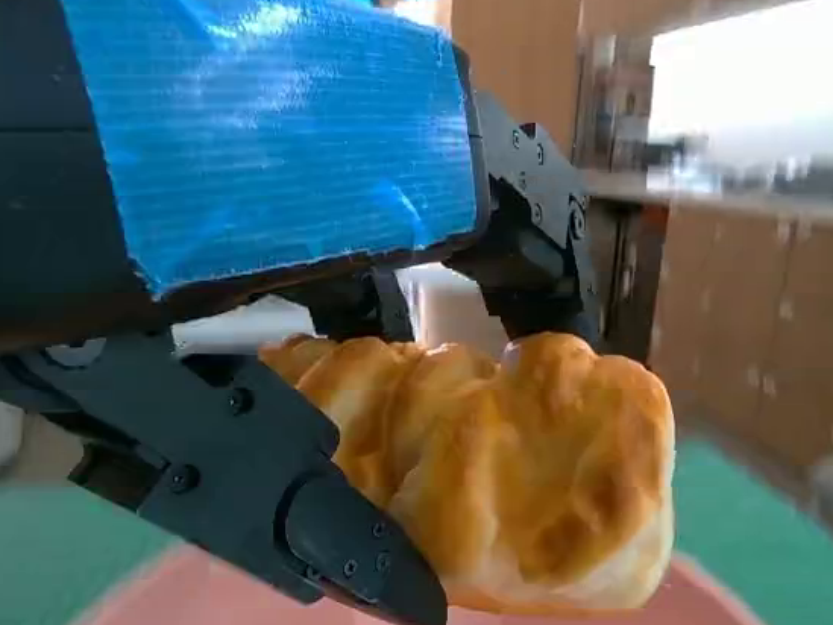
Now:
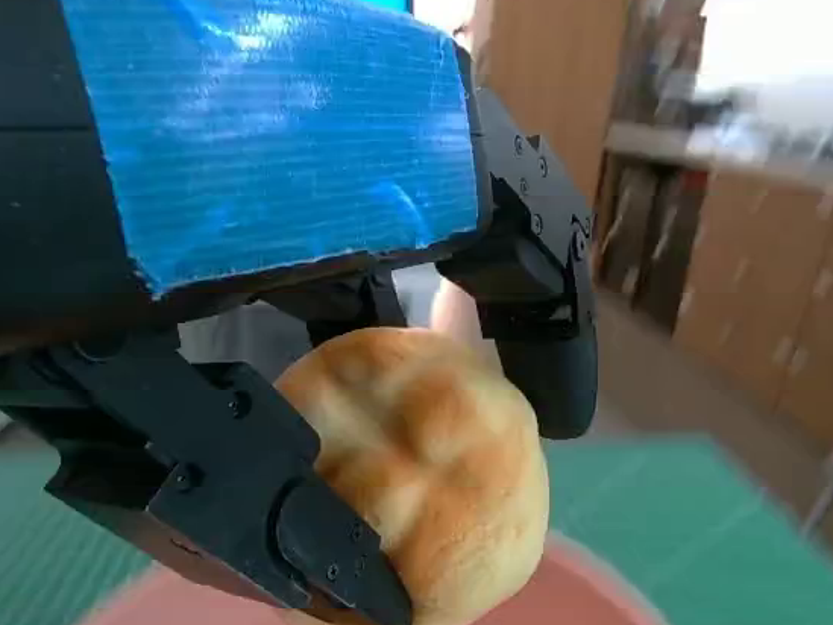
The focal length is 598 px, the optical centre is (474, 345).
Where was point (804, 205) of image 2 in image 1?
[762, 234]
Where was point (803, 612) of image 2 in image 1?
[830, 591]
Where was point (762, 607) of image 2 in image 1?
[789, 589]
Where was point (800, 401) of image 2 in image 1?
[775, 424]
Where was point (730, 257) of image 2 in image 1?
[695, 289]
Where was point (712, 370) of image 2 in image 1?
[686, 401]
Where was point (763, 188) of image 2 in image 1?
[721, 222]
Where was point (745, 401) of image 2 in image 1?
[722, 429]
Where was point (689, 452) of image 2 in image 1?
[690, 452]
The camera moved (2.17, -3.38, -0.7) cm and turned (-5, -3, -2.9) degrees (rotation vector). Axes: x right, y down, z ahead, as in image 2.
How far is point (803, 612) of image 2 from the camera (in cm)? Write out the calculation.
Match in image 1: (830, 591)
Lens distortion: small
Without the rotation = (830, 591) rotated by (5, 3, 2.9) degrees = (849, 557)
Parallax in y = 557 - 612 = -55 px
Pixels from centre = 557 - 345 = 212 px
Depth = (focal length * move down - pixels from centre * move ahead) / parallax = (598 * (-3.38) - 212 * (-0.7)) / (-55) = (-2021.24 - (-148.4)) / (-55) = -1872.84 / (-55) = 34.1 cm
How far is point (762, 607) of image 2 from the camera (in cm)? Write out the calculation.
Match in image 1: (789, 589)
Lens distortion: small
Without the rotation = (789, 589) rotated by (5, 3, 2.9) degrees = (807, 552)
Parallax in y = 552 - 607 = -55 px
Pixels from centre = 552 - 345 = 207 px
Depth = (focal length * move down - pixels from centre * move ahead) / parallax = (598 * (-3.38) - 207 * (-0.7)) / (-55) = (-2021.24 - (-144.9)) / (-55) = -1876.34 / (-55) = 34.1 cm
